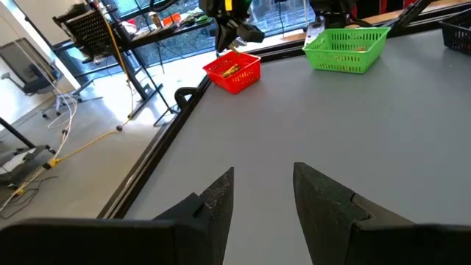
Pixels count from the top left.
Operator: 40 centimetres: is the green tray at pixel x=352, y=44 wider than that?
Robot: nope
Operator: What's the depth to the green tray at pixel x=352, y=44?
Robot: The camera is 57.7 centimetres from the green tray at pixel x=352, y=44.
